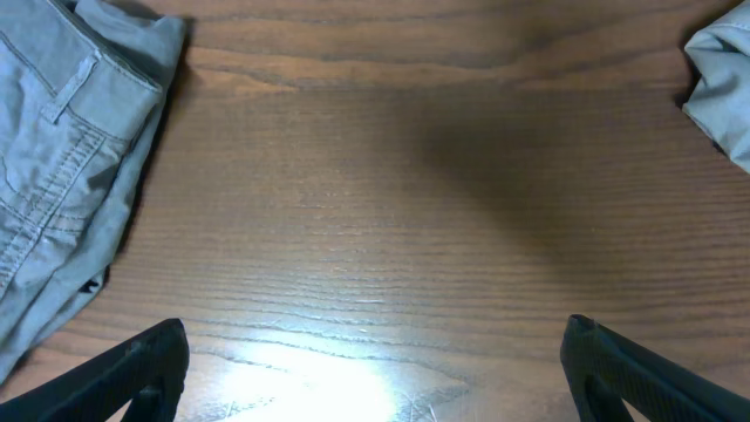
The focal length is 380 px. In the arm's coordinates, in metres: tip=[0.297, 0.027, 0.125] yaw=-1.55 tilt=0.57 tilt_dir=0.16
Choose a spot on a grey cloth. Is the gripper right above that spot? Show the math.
Grey cloth: at (89, 56)
Where the gripper would land: (392, 297)
Gap right in the picture ≈ -0.176 m
Gap up in the picture ≈ 0.141 m
Picture right, in the arm's axes = (cos(yaw), sin(yaw)) = (cos(-1.55), sin(-1.55)) = (0.021, -1.000)
Picture up, in the arm's axes = (-sin(yaw), cos(yaw)) = (1.000, 0.021)
Move = gap right · picture right + gap up · picture up = -0.176 · (0.021, -1.000) + 0.141 · (1.000, 0.021) = (0.137, 0.179) m
Target = tip + move = (0.297, 0.027) + (0.137, 0.179) = (0.434, 0.206) m
Distance to move = √(0.137² + 0.179²) = 0.225 m
Lined up (within 0.02 m)? 0.225 ≥ 0.02, so no
